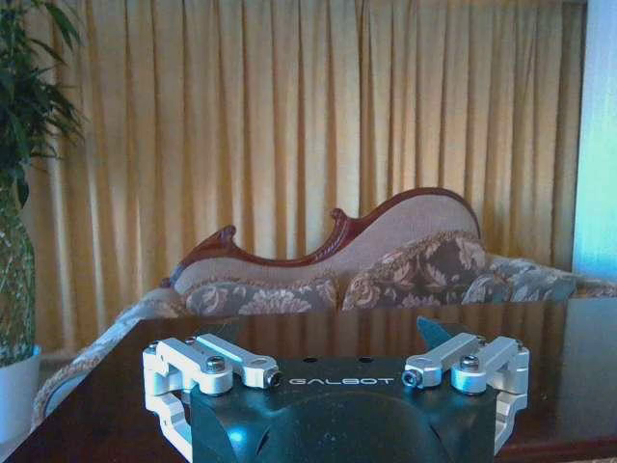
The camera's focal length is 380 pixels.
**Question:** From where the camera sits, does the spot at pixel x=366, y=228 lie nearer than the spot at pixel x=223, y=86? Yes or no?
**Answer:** yes

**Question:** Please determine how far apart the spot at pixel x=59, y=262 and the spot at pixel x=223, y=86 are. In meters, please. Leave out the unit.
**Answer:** 1.47

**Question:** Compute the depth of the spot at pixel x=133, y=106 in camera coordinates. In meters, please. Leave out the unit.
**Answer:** 2.28

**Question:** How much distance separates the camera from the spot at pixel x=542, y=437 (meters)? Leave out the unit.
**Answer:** 0.40

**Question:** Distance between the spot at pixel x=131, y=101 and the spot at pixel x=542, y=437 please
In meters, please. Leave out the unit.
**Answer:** 2.51

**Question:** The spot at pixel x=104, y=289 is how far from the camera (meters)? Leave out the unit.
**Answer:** 2.35

